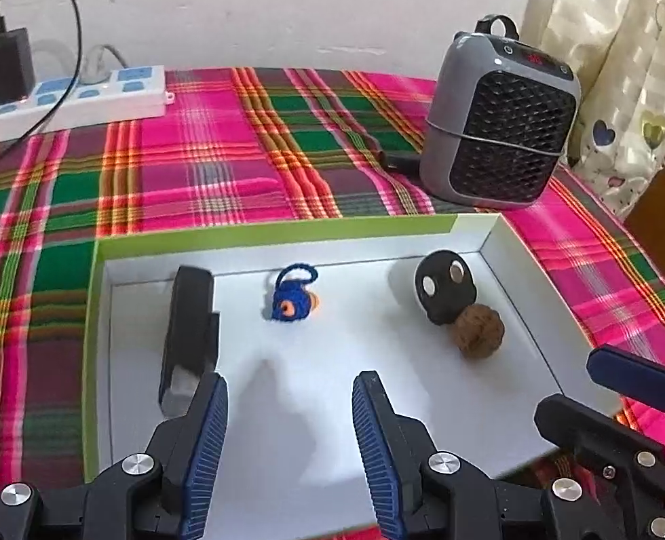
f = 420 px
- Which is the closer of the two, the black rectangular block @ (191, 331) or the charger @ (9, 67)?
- The black rectangular block.
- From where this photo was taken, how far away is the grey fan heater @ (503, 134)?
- 26.3 centimetres.
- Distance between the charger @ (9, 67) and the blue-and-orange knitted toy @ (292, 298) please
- 32.2 centimetres.
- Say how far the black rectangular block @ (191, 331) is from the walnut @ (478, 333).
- 13.8 centimetres.
